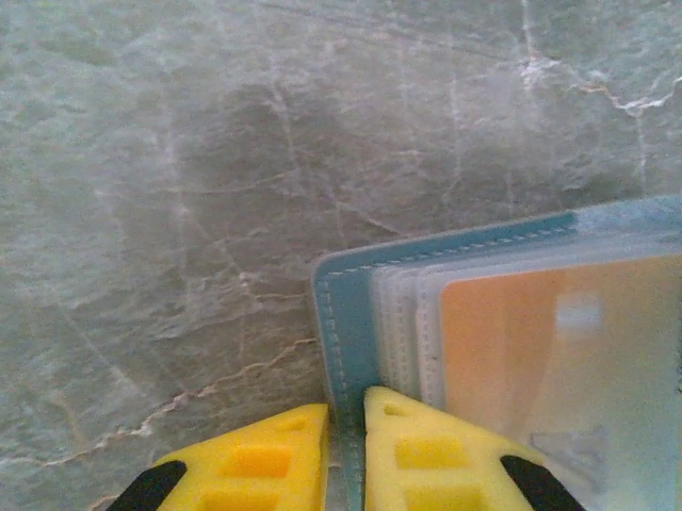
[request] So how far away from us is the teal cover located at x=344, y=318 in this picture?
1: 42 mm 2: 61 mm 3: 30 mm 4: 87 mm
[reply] 4
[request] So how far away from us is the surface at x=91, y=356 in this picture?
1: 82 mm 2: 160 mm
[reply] 1
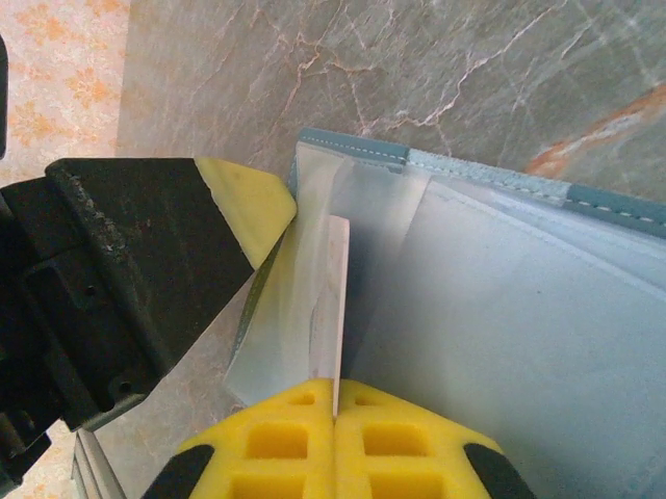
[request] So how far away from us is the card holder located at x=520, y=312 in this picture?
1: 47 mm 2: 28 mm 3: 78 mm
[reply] 3
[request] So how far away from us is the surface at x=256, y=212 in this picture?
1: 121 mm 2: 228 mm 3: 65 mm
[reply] 1
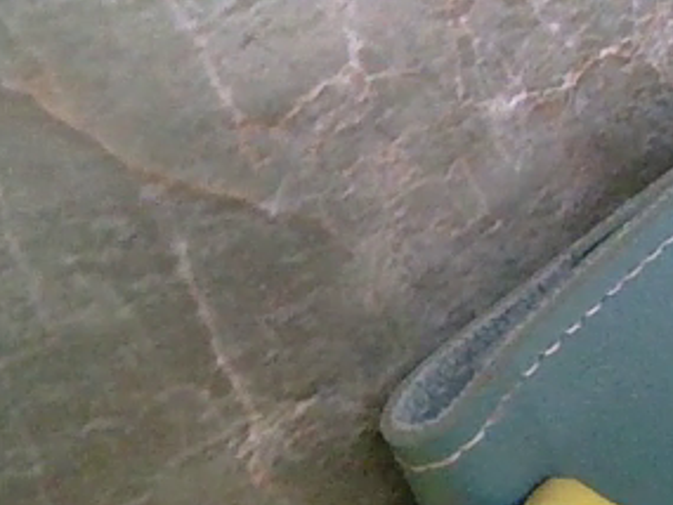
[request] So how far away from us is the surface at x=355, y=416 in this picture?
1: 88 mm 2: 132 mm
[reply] 1
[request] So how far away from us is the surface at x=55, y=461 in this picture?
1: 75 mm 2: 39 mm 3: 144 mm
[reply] 1
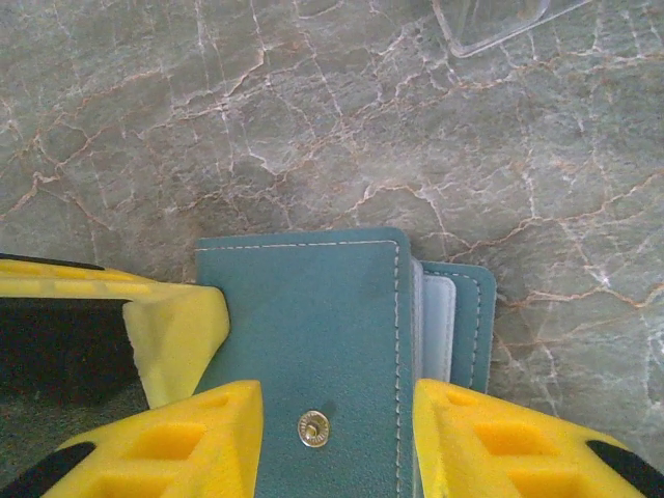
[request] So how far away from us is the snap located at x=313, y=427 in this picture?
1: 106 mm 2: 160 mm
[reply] 1
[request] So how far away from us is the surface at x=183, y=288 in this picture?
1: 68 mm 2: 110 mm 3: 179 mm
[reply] 2
